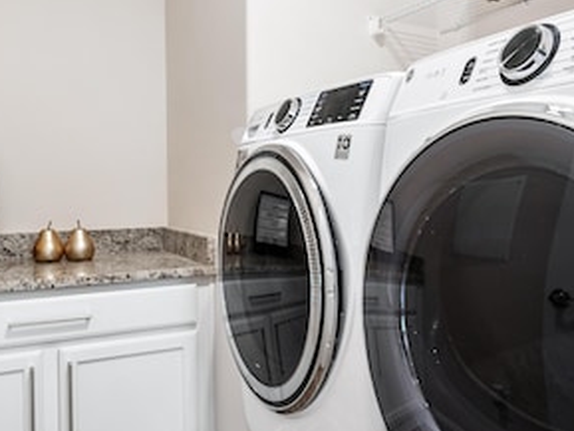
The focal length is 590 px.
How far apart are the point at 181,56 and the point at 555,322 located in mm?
2045

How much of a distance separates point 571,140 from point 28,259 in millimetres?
2248

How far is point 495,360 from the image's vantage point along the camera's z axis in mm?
780

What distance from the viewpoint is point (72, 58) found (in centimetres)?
251

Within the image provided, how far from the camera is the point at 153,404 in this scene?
2.00 m

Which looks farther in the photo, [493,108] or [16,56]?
[16,56]

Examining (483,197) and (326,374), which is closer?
(483,197)

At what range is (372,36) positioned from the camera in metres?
2.00

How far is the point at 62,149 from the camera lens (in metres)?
2.51

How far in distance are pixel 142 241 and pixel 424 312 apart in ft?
6.32

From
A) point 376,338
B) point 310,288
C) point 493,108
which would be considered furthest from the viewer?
point 310,288

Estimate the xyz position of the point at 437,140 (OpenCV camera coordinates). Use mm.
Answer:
(218, -109, 831)

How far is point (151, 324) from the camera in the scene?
1.99m

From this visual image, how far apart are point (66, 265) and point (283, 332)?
1253 mm

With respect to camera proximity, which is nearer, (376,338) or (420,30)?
(376,338)

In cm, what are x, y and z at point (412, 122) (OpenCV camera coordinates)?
(20, -15, 90)

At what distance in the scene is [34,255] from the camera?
7.58 ft

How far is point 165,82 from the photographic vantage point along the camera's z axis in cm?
265

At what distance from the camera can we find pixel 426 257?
86cm

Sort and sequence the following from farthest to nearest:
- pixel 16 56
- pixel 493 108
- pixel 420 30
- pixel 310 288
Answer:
pixel 16 56 > pixel 420 30 > pixel 310 288 > pixel 493 108

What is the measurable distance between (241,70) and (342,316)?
103cm

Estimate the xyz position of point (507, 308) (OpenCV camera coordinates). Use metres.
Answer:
(0.29, 0.12, 0.75)

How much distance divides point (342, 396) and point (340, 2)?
4.41 feet
